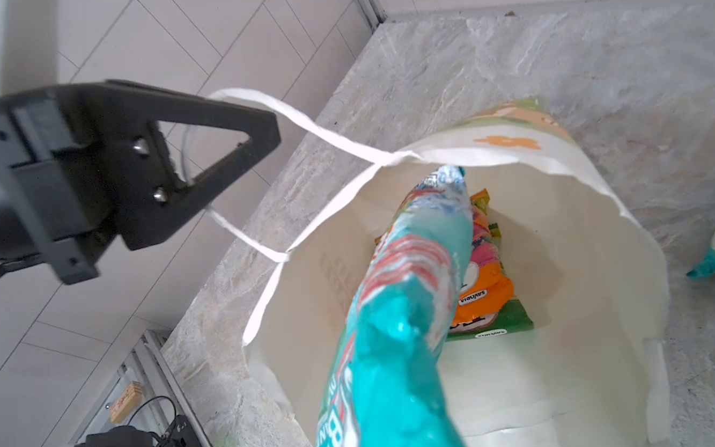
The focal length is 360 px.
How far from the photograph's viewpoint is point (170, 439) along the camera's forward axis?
1.552 feet

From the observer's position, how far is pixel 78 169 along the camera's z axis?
5.50 inches

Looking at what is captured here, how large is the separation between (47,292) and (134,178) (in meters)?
0.554

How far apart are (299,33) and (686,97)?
576mm

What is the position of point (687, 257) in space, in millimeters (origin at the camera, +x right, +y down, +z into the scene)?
(272, 28, 310)

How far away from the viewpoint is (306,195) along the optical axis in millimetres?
606

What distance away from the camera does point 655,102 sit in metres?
0.391

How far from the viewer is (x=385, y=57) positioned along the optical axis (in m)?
0.679

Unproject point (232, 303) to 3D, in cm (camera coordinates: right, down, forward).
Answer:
(-20.5, 12.4, 57.0)

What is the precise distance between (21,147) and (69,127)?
0.016 m

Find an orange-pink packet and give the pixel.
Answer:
(488, 280)

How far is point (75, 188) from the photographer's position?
136 millimetres

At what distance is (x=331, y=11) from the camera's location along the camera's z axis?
0.733m

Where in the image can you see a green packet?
(508,327)

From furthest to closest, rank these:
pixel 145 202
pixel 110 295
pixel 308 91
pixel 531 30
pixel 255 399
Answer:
pixel 308 91, pixel 110 295, pixel 531 30, pixel 255 399, pixel 145 202

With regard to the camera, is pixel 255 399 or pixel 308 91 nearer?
pixel 255 399

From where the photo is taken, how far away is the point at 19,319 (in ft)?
1.710

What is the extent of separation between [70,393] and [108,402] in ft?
0.208

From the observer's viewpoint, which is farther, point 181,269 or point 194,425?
point 181,269
